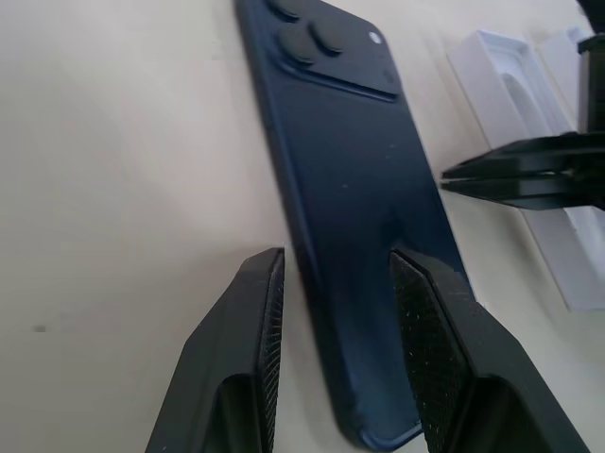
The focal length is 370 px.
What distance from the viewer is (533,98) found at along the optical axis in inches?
11.07

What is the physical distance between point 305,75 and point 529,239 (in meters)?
0.171

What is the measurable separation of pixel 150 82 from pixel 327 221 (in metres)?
0.067

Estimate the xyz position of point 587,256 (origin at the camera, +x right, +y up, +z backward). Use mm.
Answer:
(163, -16, -209)

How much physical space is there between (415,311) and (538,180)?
118 millimetres

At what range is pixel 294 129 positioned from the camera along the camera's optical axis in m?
0.123

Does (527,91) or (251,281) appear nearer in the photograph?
(251,281)

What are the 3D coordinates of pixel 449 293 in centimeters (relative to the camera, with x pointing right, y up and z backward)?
(2.9, -1.3, -7.4)

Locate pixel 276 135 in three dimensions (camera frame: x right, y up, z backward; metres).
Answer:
(-0.008, 0.030, -0.120)

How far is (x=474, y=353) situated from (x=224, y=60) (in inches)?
4.55

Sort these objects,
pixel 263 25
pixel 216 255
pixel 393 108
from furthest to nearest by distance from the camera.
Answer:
pixel 393 108 > pixel 263 25 > pixel 216 255

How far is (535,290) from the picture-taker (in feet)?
0.736

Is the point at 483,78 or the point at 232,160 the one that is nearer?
the point at 232,160

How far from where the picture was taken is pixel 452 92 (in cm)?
22.8

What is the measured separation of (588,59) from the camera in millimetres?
174

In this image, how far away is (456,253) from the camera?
0.570 ft

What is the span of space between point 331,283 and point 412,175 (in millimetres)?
81

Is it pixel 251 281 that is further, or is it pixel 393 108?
pixel 393 108

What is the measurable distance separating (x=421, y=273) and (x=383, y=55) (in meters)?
0.125

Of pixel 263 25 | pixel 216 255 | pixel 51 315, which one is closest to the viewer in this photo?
pixel 51 315

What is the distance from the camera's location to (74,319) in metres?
0.080

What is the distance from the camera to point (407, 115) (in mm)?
176

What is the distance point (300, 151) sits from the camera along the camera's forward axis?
4.78 inches
